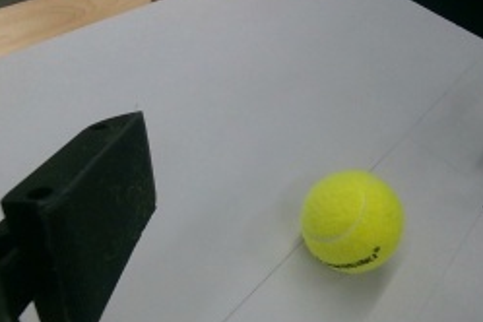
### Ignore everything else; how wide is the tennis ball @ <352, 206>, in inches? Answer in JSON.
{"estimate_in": 2.5}

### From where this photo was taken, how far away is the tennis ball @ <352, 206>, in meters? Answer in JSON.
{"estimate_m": 0.250}

